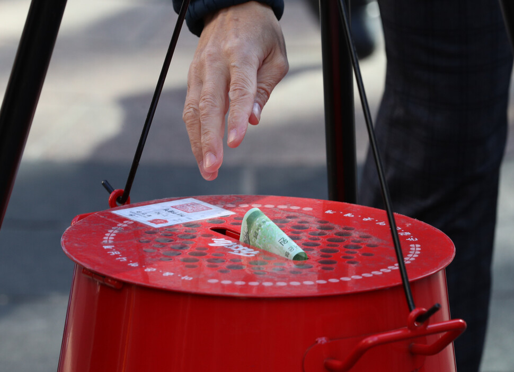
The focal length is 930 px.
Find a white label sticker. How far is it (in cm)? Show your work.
Location: (173, 212)
Edge pixels: (112, 212), (233, 212)
Apparent size = 233 - 112 = 121 px
Physical size: about 10.6 cm
Distance = focal length * physical size / apparent size = 930 * 10.6 / 121 = 81.5 cm
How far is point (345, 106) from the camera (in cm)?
88.6
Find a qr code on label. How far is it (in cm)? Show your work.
Location: (192, 207)
Edge pixels: (173, 207), (211, 208)
Apparent size = sqrt((211 - 173)^2 + (208 - 207)^2) = 38 px
Physical size: about 3.4 cm
Distance = focal length * physical size / apparent size = 930 * 3.4 / 38 = 83.2 cm
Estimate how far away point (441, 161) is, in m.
1.033
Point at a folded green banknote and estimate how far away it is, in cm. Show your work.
Location: (268, 236)
Edge pixels: (242, 219), (305, 259)
Apparent size = sqrt((305 - 242)^2 + (259 - 219)^2) = 75 px
Physical size: about 5.8 cm
Distance = focal length * physical size / apparent size = 930 * 5.8 / 75 = 71.9 cm
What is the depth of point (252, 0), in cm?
80.2
